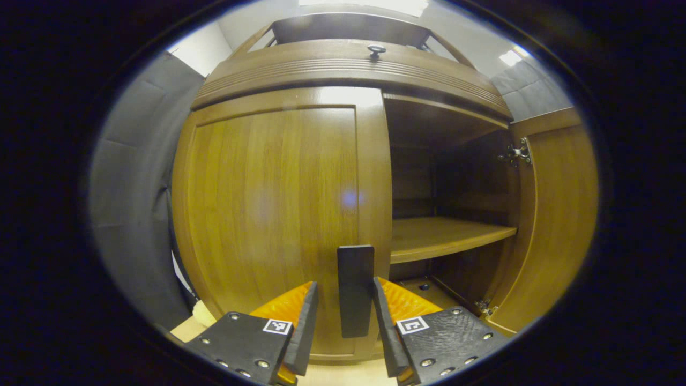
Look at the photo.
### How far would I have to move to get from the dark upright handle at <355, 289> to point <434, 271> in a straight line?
29.3 cm

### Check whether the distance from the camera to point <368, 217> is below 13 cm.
Yes

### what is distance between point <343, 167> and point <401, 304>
9.0 cm

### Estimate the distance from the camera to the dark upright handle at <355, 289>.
8.7 cm

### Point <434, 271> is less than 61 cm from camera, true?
Yes

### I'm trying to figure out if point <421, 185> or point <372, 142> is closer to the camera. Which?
Point <372, 142>

